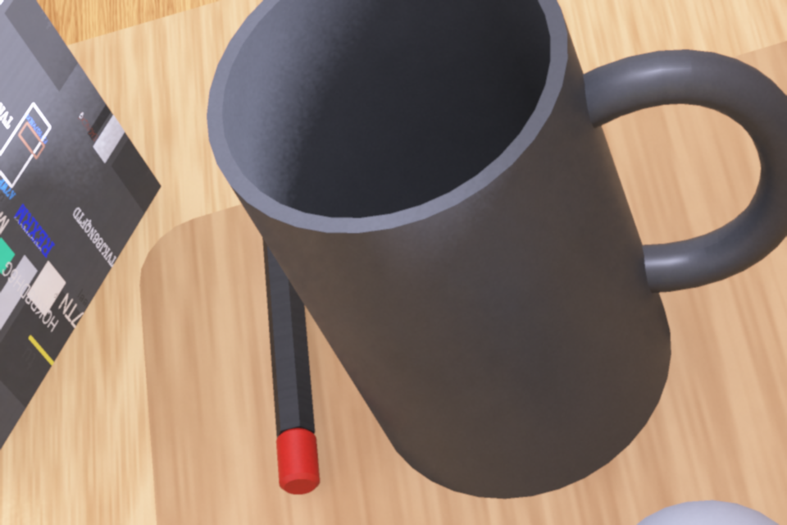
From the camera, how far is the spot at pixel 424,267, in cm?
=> 33.8 cm
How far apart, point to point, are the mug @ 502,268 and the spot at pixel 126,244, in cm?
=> 15.9 cm
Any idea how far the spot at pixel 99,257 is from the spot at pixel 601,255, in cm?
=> 15.1 cm
